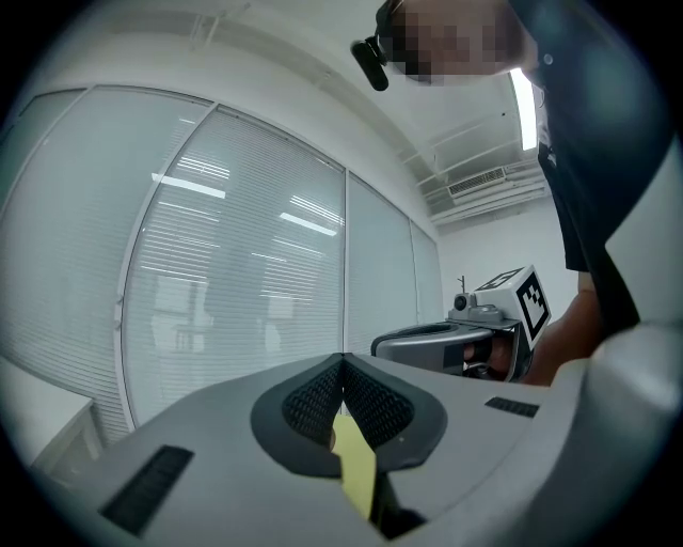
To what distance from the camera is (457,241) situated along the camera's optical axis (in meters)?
2.498

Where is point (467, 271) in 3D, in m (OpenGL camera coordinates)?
(2.123, 0.038, -2.288)

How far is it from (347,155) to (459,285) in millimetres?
2530

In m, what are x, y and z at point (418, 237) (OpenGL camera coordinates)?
(1.072, 0.503, -2.063)

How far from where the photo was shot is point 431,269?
220.6cm

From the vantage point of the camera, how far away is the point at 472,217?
2371 mm

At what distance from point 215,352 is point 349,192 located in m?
1.362

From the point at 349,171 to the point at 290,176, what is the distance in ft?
2.043

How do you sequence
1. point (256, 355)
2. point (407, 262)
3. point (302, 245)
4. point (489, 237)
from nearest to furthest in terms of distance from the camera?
point (256, 355) < point (302, 245) < point (407, 262) < point (489, 237)

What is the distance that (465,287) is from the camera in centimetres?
225.9

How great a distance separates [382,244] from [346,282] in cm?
60.2

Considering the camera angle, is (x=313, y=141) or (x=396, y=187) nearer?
(x=313, y=141)

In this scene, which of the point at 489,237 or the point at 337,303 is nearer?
the point at 337,303

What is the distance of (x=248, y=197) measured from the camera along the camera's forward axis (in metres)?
0.709

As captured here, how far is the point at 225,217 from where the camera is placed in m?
0.628

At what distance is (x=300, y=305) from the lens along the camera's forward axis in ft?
2.723

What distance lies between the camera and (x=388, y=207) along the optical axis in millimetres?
1634
